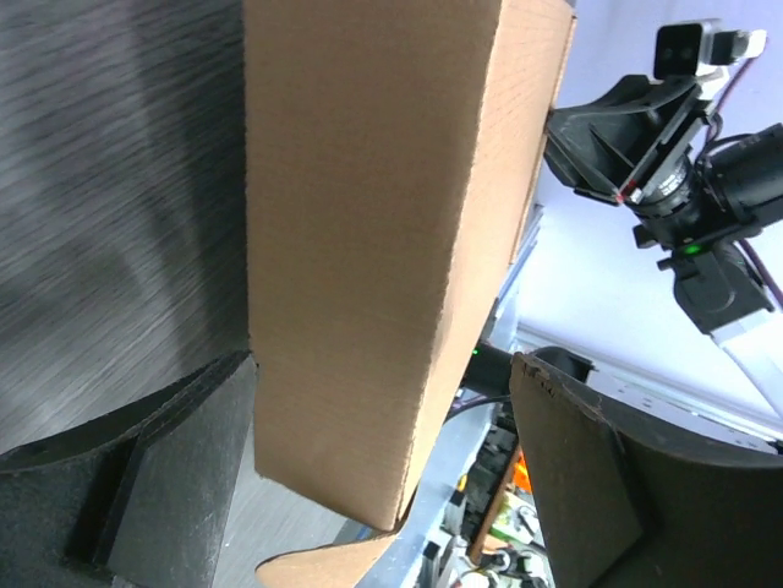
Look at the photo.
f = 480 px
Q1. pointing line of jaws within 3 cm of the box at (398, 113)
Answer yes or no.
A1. No.

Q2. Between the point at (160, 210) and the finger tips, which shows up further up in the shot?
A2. The point at (160, 210).

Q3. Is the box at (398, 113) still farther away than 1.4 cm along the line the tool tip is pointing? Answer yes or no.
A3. Yes.

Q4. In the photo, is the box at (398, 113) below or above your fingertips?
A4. Above.

